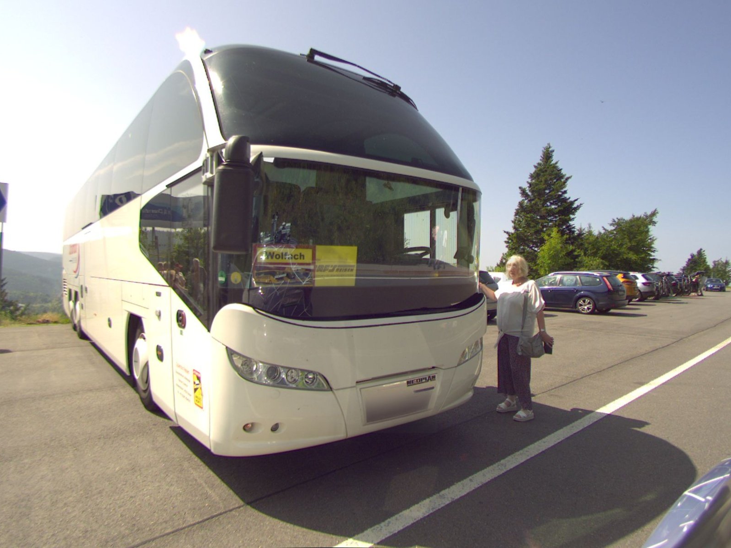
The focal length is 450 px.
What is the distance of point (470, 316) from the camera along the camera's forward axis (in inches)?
151

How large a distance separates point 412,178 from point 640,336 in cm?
990

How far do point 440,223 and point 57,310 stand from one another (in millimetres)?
14152

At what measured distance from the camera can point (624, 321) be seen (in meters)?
14.3

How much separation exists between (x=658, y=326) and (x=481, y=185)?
1192 centimetres

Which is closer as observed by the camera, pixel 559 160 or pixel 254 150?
pixel 254 150

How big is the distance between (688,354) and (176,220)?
9279mm

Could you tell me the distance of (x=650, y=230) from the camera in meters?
58.4

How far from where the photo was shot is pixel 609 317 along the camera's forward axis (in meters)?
15.7

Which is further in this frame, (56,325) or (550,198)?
(550,198)

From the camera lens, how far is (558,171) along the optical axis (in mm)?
36565

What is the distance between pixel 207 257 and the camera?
11.8 ft

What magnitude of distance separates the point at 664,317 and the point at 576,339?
24.6ft

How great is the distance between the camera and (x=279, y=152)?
281 cm

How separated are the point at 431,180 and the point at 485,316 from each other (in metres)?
1.30

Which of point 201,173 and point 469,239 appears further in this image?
point 469,239

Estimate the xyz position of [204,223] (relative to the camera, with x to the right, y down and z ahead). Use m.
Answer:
(-1.37, -0.41, 3.77)

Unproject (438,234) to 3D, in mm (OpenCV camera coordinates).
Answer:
(762, -393, 4813)

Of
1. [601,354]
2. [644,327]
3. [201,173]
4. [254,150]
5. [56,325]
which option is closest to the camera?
[254,150]

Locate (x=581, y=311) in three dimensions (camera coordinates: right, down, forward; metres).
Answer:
(7.91, 1.34, 17.30)

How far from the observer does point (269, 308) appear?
9.13 feet

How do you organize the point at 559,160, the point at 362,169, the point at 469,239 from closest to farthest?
1. the point at 362,169
2. the point at 469,239
3. the point at 559,160

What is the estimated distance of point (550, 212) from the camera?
36.9m
